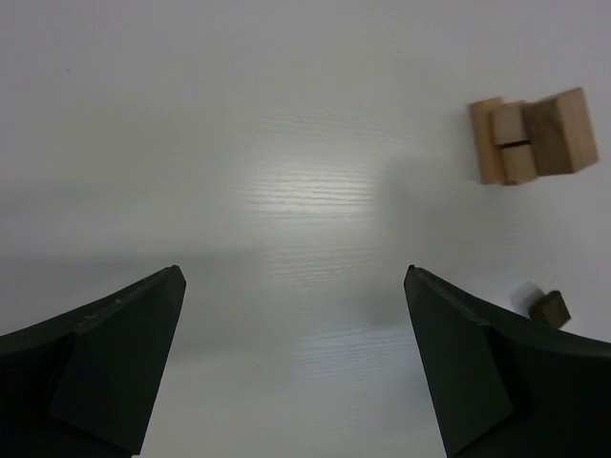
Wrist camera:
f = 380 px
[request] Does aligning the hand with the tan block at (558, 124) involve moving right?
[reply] Yes
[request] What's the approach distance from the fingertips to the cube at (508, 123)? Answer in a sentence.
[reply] The gripper's remaining advance to be level with the cube at (508, 123) is 18.6cm.
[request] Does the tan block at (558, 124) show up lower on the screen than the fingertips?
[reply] No.
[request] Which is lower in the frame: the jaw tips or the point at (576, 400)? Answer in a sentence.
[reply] The point at (576, 400) is lower in the frame.
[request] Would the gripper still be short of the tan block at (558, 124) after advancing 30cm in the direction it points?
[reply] No
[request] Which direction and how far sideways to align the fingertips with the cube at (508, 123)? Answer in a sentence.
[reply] Relative to the jaws, the side-to-side position of the cube at (508, 123) is 17.6cm to the right.
